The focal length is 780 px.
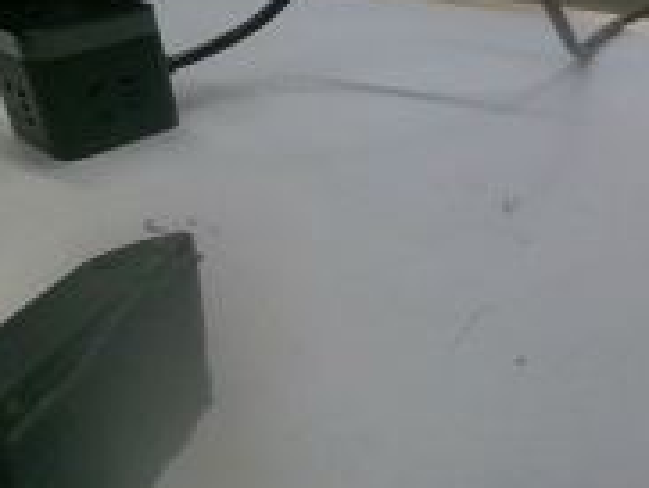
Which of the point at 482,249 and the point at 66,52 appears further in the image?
the point at 66,52

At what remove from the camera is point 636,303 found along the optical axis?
0.731ft

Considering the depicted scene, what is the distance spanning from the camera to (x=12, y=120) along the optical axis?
0.388 meters

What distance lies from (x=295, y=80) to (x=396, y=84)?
0.183 ft

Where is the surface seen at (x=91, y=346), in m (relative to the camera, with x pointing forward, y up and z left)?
(0.072, -0.009, 0.019)

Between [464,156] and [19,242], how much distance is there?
170 mm

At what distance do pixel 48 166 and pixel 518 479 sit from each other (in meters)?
0.265

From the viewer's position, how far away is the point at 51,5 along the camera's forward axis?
1.214 ft

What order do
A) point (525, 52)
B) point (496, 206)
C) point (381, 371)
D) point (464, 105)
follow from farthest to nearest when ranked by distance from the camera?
point (525, 52) > point (464, 105) > point (496, 206) > point (381, 371)

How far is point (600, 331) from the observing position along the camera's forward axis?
214 mm

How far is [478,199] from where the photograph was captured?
0.956ft

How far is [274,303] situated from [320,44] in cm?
26.3

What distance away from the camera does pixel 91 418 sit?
0.072 metres

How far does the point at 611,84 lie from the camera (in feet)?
1.218

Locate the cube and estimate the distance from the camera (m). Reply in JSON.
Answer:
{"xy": [77, 73], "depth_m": 0.353}

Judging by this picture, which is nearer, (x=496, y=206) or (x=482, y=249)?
(x=482, y=249)

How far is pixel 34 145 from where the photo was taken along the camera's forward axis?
14.90 inches

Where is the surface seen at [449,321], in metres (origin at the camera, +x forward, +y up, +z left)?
(0.230, -0.023, -0.038)
